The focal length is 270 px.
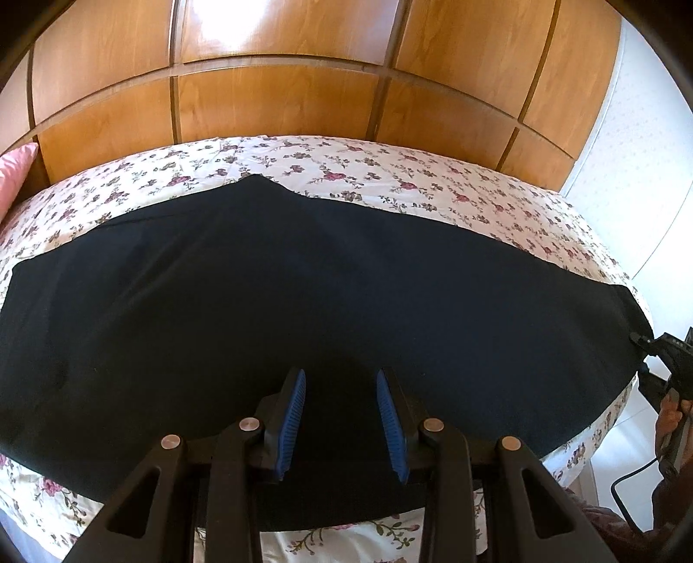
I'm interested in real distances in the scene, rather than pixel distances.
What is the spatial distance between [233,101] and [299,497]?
0.530m

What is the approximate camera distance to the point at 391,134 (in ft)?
1.497

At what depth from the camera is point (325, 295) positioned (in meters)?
0.170

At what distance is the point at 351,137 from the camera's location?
1.478 feet

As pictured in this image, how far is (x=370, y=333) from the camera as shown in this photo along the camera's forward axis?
0.526 feet

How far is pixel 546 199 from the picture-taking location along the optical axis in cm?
50.1

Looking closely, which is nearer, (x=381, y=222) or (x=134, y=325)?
(x=134, y=325)

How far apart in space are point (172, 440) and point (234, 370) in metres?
0.070

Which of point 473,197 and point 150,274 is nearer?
point 150,274

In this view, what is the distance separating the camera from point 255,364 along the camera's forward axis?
0.449 feet

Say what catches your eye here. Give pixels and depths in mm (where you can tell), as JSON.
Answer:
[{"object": "pink pillow", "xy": [13, 173]}, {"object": "wooden panelled wall", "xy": [282, 74], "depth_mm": 325}, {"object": "floral bed sheet", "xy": [347, 165], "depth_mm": 333}, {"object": "white wall", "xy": [641, 152]}]

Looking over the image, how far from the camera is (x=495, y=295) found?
0.656 feet

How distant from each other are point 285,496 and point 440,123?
625 mm

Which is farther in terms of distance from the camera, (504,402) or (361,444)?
(504,402)

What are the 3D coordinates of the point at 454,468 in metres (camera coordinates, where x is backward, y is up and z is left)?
(-0.055, -0.044, -0.030)

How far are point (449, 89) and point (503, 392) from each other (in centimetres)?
54.9

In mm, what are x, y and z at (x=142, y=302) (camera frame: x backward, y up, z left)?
(-141, -1, 130)

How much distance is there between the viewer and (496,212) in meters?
0.349
